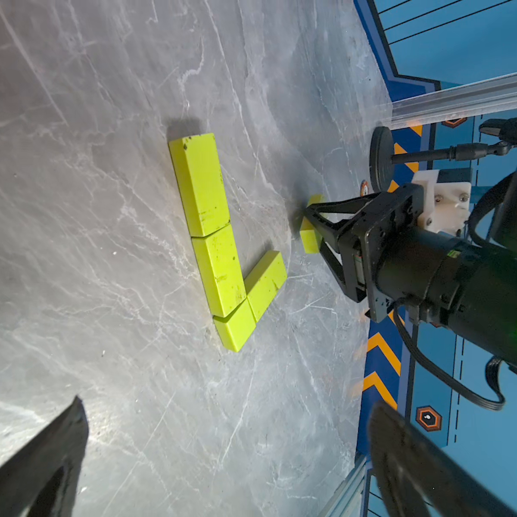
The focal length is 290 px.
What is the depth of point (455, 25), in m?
0.447
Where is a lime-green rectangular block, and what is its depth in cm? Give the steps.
Location: (195, 158)
Edge pixels: (180, 190), (222, 180)
Apparent size = sqrt((222 - 180)^2 + (190 - 180)^2) = 43 px
Real size: about 3.0 cm
Depth = focal length * real size / apparent size = 290 * 3.0 / 43 = 20.2 cm
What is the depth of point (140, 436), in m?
0.185
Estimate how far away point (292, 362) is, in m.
0.345
